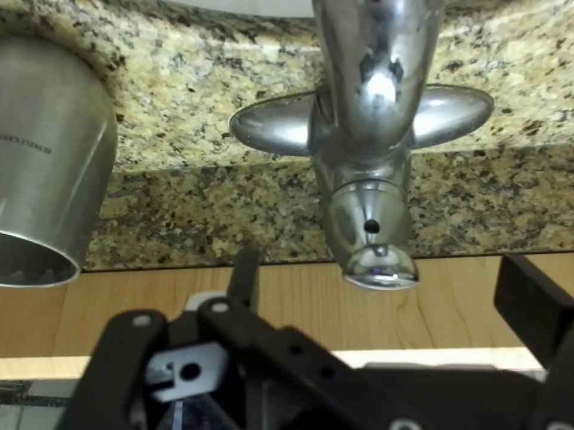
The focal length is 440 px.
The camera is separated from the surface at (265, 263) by 29.5 cm.
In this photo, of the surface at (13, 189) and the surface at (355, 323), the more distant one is the surface at (355, 323).
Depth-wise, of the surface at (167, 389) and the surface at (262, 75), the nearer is the surface at (167, 389).
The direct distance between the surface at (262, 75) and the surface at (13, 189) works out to 13.1 cm.
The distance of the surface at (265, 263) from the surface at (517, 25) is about 19.5 cm.
